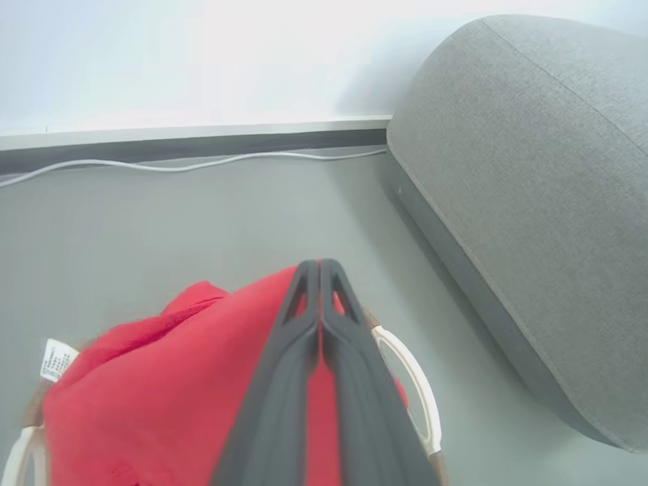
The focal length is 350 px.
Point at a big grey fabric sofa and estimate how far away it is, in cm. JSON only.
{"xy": [581, 207], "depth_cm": 35.1}
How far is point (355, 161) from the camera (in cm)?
74.3
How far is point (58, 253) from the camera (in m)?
0.453
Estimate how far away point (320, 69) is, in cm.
59.8
